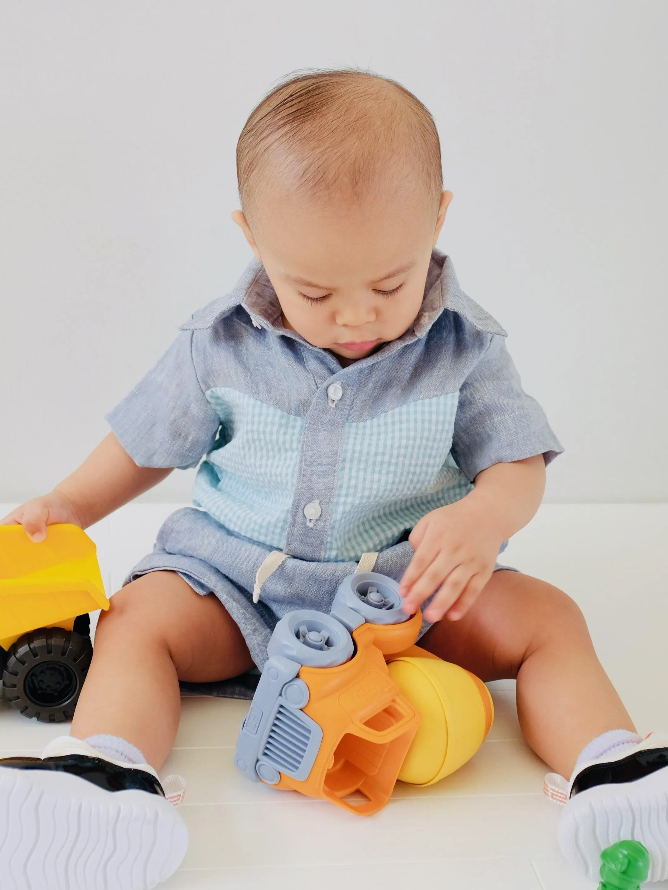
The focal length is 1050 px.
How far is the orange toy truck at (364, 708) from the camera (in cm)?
85.5
